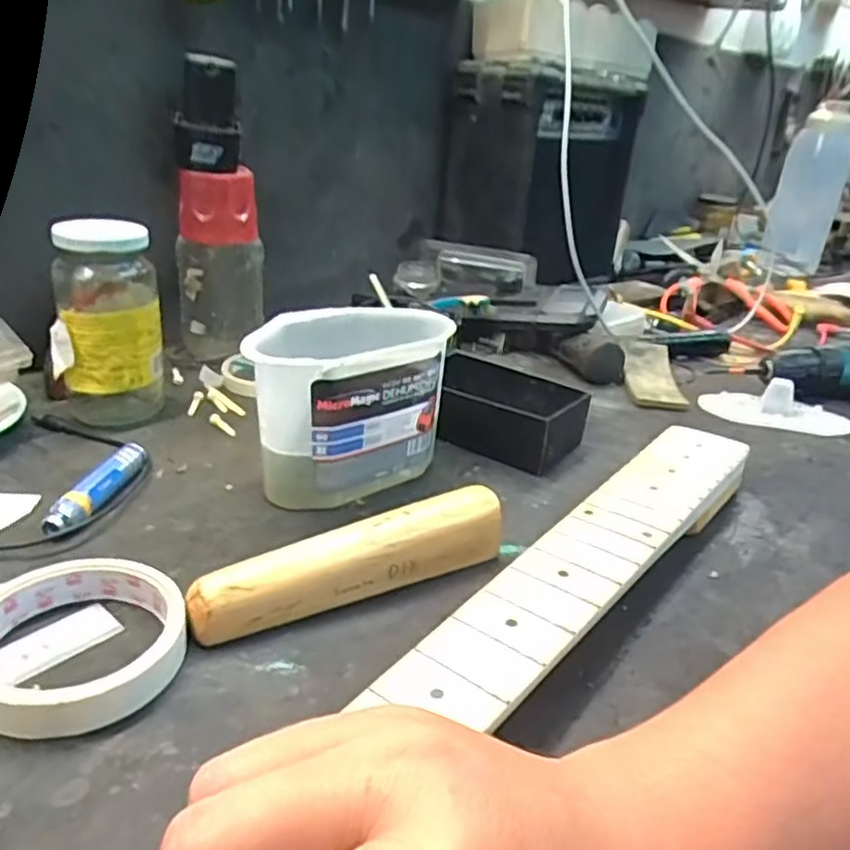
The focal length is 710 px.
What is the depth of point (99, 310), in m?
0.47
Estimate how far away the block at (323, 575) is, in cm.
36.2
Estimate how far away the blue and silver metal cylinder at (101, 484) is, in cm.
41.9
